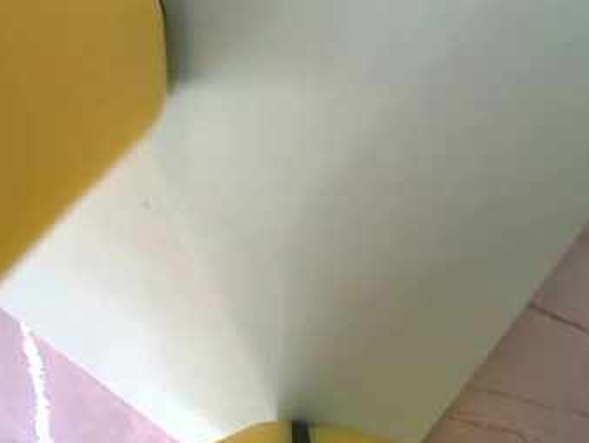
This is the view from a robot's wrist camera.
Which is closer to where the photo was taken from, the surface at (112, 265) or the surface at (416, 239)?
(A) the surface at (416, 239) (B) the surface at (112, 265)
A
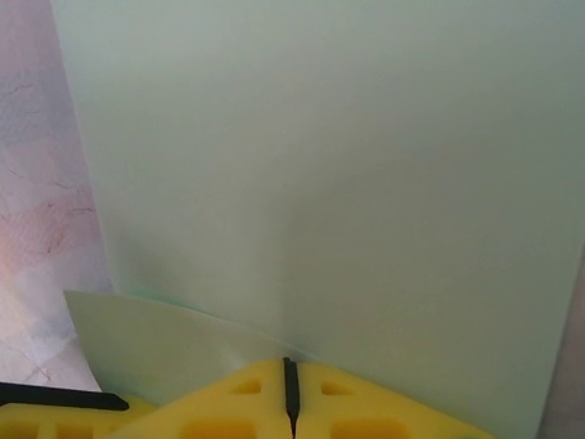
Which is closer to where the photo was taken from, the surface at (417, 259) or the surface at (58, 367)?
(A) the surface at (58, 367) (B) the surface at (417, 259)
B
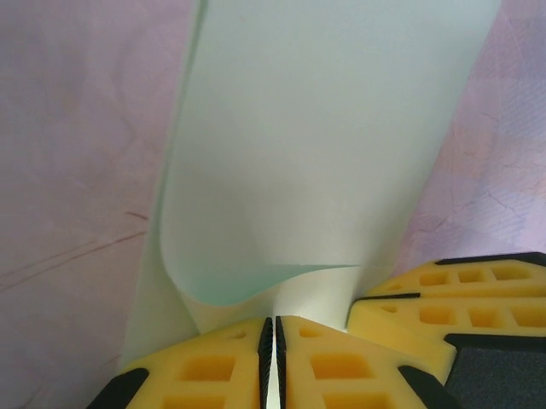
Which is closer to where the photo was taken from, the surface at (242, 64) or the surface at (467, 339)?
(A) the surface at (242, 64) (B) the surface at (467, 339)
A
